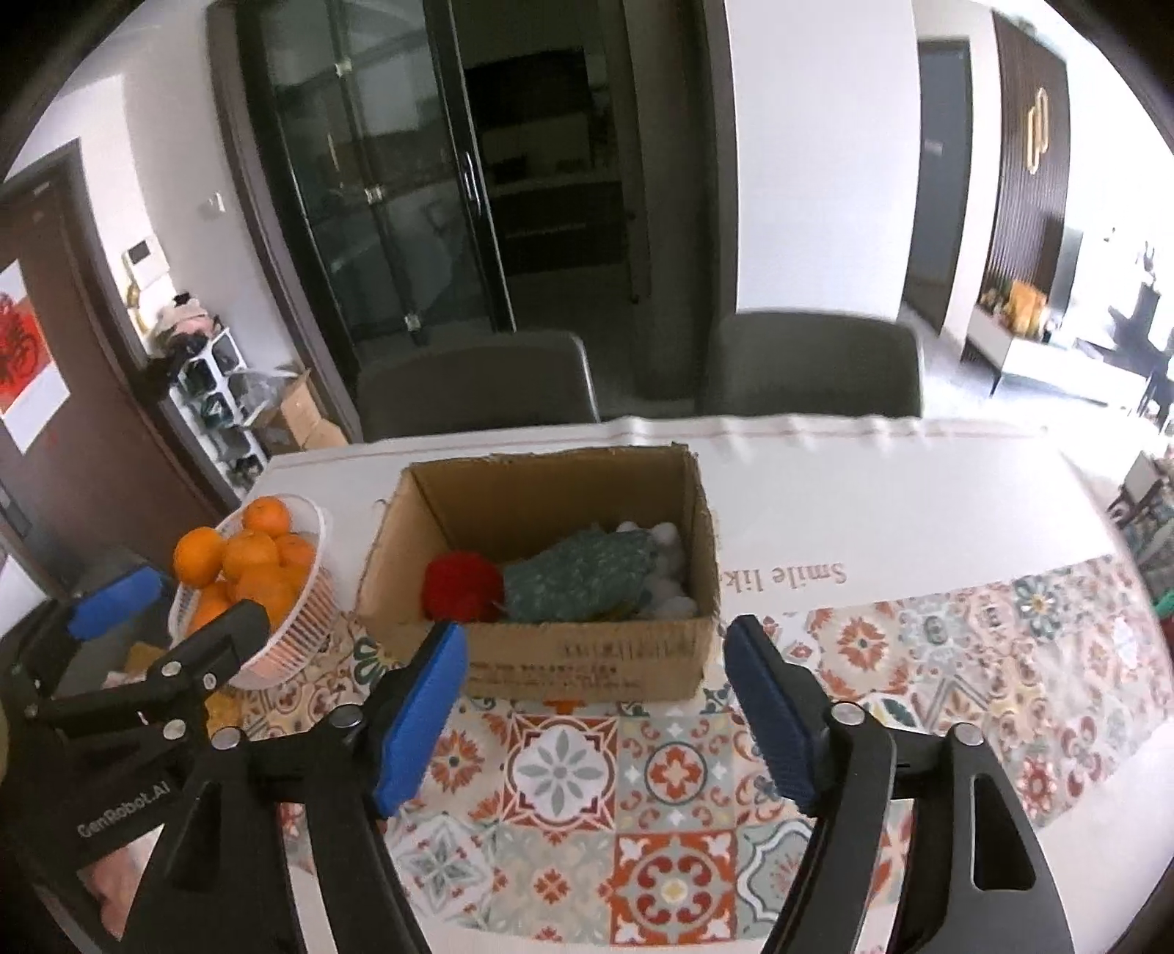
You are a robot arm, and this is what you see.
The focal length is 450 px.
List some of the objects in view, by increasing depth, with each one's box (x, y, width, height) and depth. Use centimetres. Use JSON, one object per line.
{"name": "green fabric bundle", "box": [503, 528, 152, 96], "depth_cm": 33.3}
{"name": "red yarn ball", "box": [422, 551, 82, 71], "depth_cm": 36.1}
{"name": "orange fruit", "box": [222, 530, 56, 53], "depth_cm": 37.4}
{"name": "orange fruit", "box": [281, 565, 29, 30], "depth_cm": 38.8}
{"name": "white plastic basket", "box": [168, 495, 172, 196], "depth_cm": 39.0}
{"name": "brown cardboard box", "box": [357, 445, 362, 257], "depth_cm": 39.1}
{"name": "orange fruit", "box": [275, 534, 41, 38], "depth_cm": 44.5}
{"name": "orange fruit", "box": [242, 497, 49, 40], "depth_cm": 45.0}
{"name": "dark gray chair", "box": [700, 311, 222, 107], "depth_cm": 59.5}
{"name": "dark gray chair", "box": [357, 331, 242, 110], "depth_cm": 60.2}
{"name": "white shoe rack", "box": [171, 328, 98, 171], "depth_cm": 147.6}
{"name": "brown cardboard box", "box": [252, 372, 97, 83], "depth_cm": 147.7}

